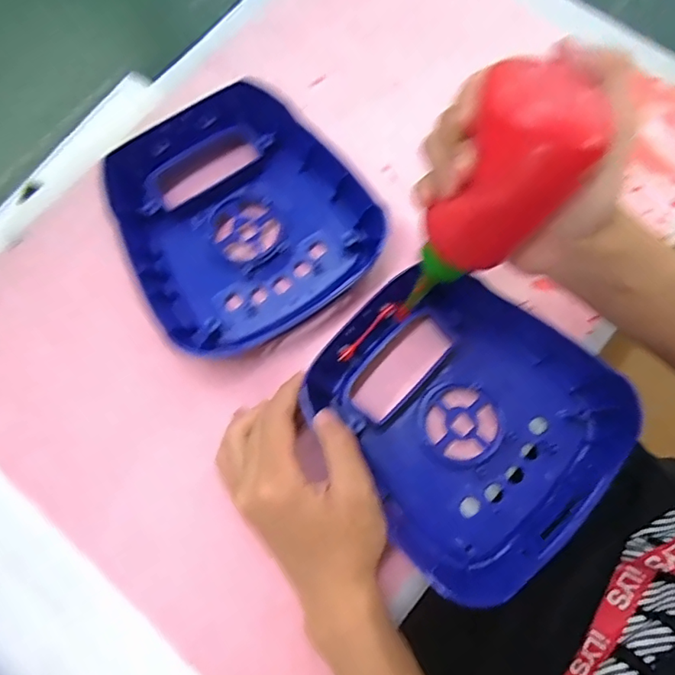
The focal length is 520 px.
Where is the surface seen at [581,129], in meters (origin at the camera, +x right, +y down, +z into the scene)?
(0.104, -0.088, 0.221)

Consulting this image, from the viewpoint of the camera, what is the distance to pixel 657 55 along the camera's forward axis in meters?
0.41

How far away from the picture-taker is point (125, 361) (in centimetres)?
39.2

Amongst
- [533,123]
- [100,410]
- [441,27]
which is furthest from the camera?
[441,27]

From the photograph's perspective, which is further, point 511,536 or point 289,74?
point 289,74

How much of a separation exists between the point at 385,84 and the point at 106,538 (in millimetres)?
392

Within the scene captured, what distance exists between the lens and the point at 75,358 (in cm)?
38.4

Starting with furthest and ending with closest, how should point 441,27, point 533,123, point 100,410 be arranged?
point 441,27, point 100,410, point 533,123

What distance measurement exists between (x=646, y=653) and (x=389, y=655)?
21.3 centimetres

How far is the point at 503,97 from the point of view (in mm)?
225

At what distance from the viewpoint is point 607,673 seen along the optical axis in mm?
367

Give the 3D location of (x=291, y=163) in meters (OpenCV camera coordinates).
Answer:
(-0.035, -0.130, 0.390)

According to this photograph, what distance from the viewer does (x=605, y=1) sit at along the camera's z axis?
455 mm

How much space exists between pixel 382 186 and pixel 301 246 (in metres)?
0.08

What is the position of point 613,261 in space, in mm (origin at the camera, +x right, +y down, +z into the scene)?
(147, -40, 277)

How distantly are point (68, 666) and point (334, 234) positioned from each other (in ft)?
1.07

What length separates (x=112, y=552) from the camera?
1.085ft

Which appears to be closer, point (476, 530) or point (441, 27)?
point (476, 530)

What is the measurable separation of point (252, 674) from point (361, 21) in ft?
1.61

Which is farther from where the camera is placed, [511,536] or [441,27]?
[441,27]

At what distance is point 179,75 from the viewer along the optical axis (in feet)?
1.42

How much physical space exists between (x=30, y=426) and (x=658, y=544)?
1.551 ft

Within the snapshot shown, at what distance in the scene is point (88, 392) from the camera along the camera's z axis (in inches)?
14.85
